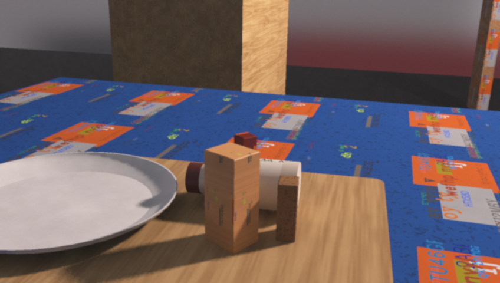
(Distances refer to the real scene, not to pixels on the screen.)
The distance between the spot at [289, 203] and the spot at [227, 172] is 62 millimetres.
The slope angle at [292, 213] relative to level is 90°.
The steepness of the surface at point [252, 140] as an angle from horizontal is 89°.
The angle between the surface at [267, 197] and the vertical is 7°.
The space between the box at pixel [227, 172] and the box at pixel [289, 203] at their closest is 15 millimetres.
